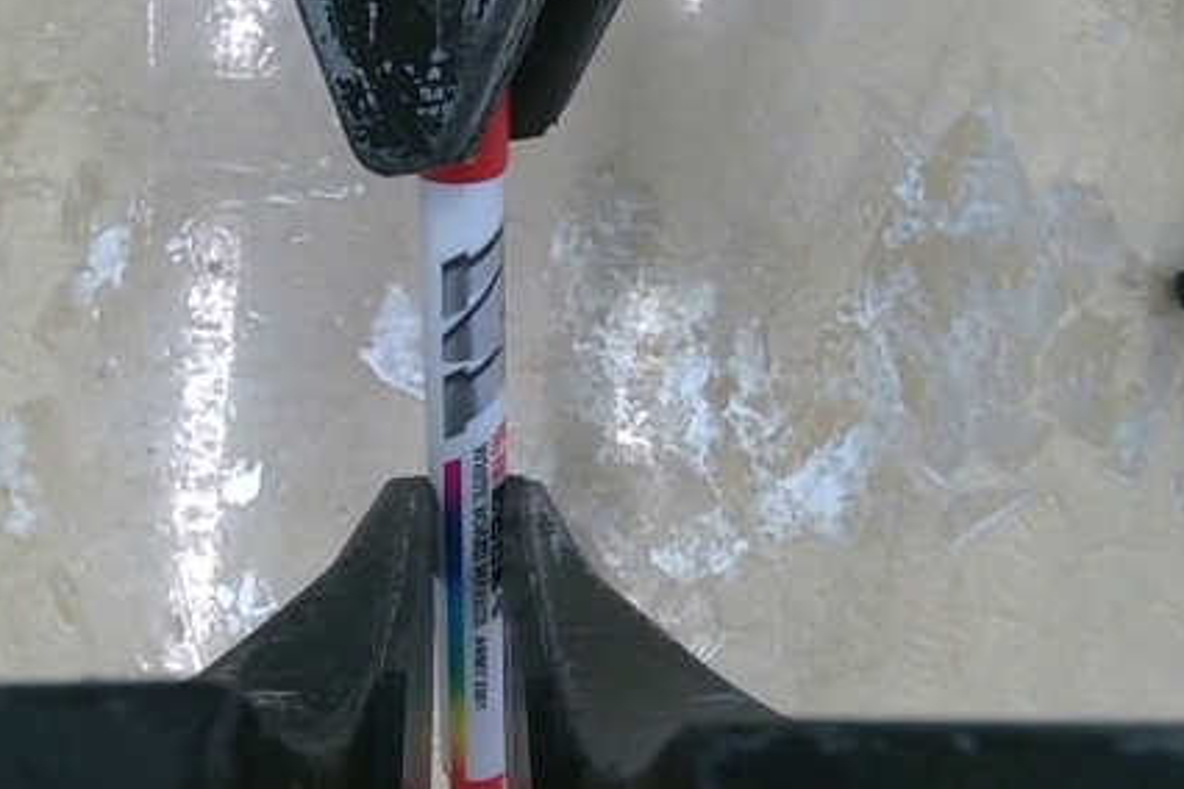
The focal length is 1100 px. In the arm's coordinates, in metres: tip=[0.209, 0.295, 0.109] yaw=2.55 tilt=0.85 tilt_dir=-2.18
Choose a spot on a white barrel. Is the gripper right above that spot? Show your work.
White barrel: at (465, 359)
Spot straight below the gripper: (470, 503)
Error right in the picture ≈ -0.001 m
Error up in the picture ≈ 0.020 m
Picture right, in the arm's axes = (cos(yaw), sin(yaw)) = (cos(2.55), sin(2.55)) = (-0.830, 0.558)
Picture up, in the arm's axes = (-sin(yaw), cos(yaw)) = (-0.558, -0.830)
Move = error right × picture right + error up × picture up = -0.001 × (-0.830, 0.558) + 0.020 × (-0.558, -0.830) = (-0.010, -0.017) m
Target = tip + move = (0.209, 0.295) + (-0.010, -0.017) = (0.199, 0.278) m
Distance to move = √((-0.010)² + (-0.017)²) = 0.01972 m
Lined up (within 0.02 m)? 0.01972 < 0.02, so yes
